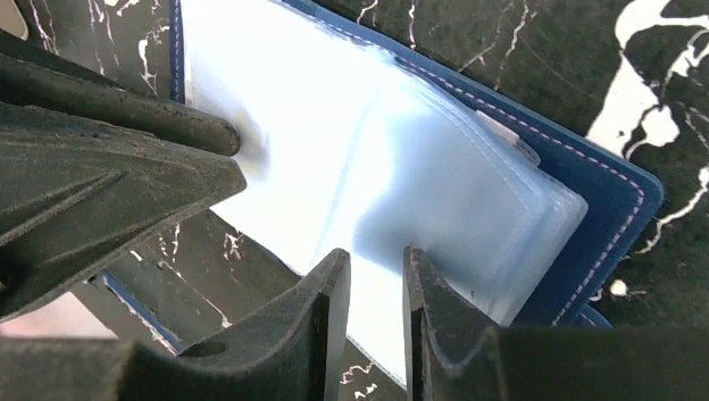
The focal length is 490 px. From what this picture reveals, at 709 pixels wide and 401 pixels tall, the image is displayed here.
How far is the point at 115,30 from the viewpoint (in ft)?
0.694

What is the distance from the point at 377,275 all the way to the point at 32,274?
102mm

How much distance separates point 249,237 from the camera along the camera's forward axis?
0.214 metres

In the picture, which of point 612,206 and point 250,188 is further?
point 250,188

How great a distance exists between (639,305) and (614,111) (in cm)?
5.1

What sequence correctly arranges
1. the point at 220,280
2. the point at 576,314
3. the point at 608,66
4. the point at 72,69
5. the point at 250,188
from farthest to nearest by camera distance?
the point at 220,280, the point at 250,188, the point at 72,69, the point at 576,314, the point at 608,66

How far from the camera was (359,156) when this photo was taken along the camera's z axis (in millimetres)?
146

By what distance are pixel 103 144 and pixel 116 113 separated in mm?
25

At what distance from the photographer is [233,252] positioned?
0.227 m

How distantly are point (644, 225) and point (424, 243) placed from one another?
0.058m

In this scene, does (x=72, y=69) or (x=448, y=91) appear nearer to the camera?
(x=448, y=91)

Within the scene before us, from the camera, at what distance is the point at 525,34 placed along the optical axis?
110mm

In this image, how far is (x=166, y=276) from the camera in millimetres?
281

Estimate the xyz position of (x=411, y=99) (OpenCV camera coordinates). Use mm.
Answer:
(15, -26, 128)

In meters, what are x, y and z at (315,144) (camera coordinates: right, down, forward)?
(-0.012, -0.018, 0.158)

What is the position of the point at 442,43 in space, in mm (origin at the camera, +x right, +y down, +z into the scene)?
(23, -40, 124)

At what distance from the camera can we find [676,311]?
11.3 cm

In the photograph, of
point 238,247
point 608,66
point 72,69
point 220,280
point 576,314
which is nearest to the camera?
point 608,66

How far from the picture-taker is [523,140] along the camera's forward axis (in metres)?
0.118

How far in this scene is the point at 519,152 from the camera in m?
0.118

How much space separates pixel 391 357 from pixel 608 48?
12.2 centimetres

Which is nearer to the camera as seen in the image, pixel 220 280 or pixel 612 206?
pixel 612 206

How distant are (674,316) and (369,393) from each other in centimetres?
12.9
